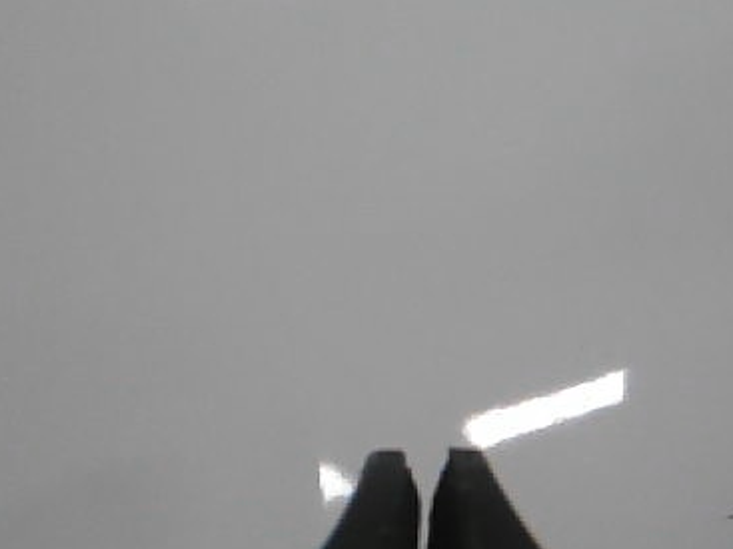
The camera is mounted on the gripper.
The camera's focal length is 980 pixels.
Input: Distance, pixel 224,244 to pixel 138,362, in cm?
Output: About 3.5 cm, straight-line.
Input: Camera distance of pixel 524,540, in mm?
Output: It's roughly 92 mm from the lens.
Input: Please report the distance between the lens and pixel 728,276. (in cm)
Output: Roughly 26.4 cm from the viewpoint.
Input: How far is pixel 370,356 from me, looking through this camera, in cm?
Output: Roughly 24.9 cm from the viewpoint.
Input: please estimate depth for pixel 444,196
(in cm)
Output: I'd estimate 25.8 cm.
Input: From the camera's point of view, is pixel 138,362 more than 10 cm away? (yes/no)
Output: yes
